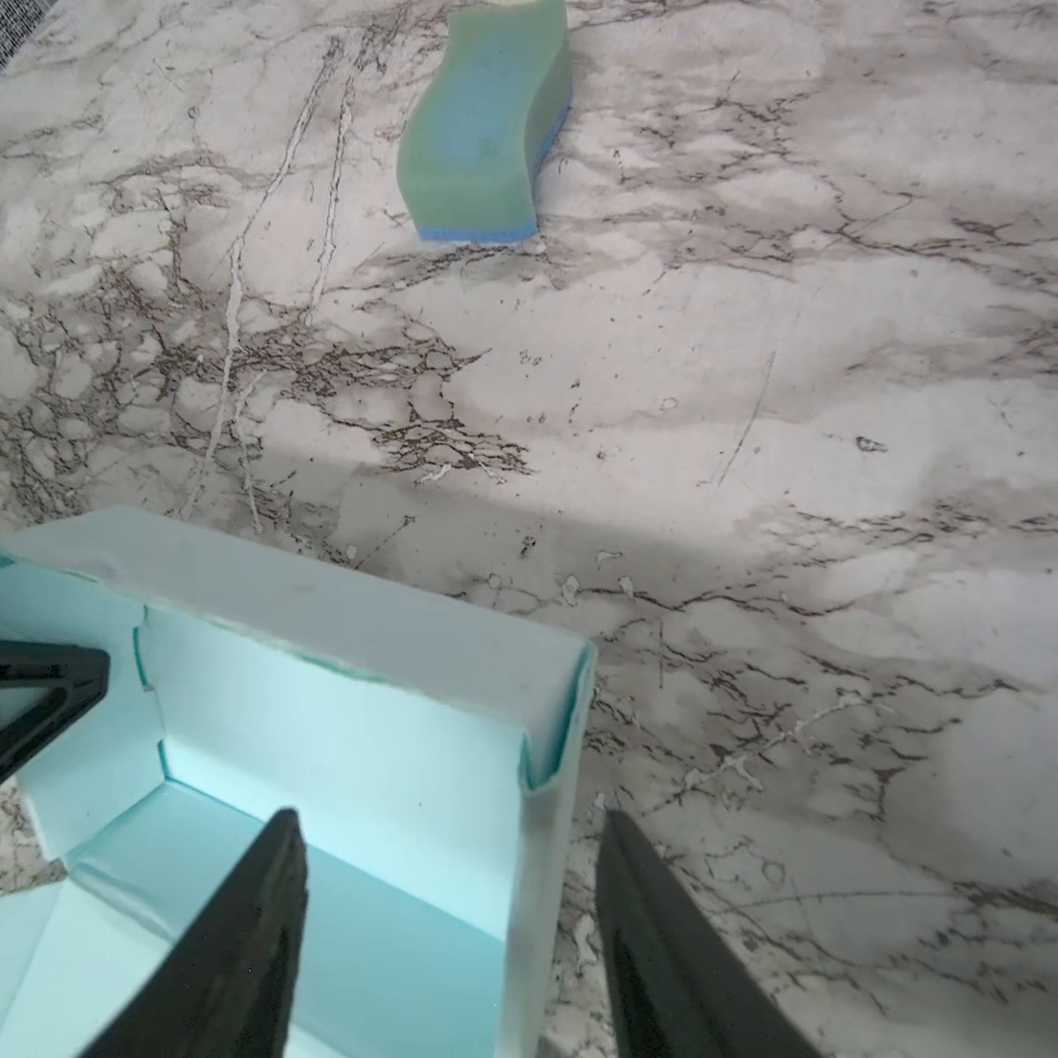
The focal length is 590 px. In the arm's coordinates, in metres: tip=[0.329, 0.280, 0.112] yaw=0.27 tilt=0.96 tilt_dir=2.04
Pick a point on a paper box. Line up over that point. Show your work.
Paper box: pixel (434, 831)
Going straight down, the gripper lands at: (537, 834)
Gap right in the image ≈ -0.028 m
Gap up in the image ≈ 0.001 m
Image right, in the arm's axes = (cos(yaw), sin(yaw)) = (cos(0.27), sin(0.27)) = (0.964, 0.267)
Image up, in the arm's axes = (-sin(yaw), cos(yaw)) = (-0.267, 0.964)
Move = gap right · image right + gap up · image up = -0.028 · (0.964, 0.267) + 0.001 · (-0.267, 0.964) = (-0.027, -0.007) m
Goal = tip + move = (0.329, 0.280) + (-0.027, -0.007) = (0.302, 0.273) m
Length of the move = √((-0.027)² + (-0.007)²) = 0.028 m
Lined up before moving (within 0.02 m)? 0.028 ≥ 0.02, so no
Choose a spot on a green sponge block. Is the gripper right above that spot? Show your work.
Green sponge block: pixel (487, 119)
Going straight down, the gripper lands at: (537, 834)
Gap right in the image ≈ 0.004 m
Gap up in the image ≈ 0.258 m
Image right, in the arm's axes = (cos(yaw), sin(yaw)) = (cos(0.27), sin(0.27)) = (0.964, 0.267)
Image up, in the arm's axes = (-sin(yaw), cos(yaw)) = (-0.267, 0.964)
Move = gap right · image right + gap up · image up = 0.004 · (0.964, 0.267) + 0.258 · (-0.267, 0.964) = (-0.065, 0.250) m
Goal = tip + move = (0.329, 0.280) + (-0.065, 0.250) = (0.264, 0.530) m
Length of the move = √((-0.065)² + 0.250²) = 0.258 m
Lined up (within 0.02 m)? 0.258 ≥ 0.02, so no
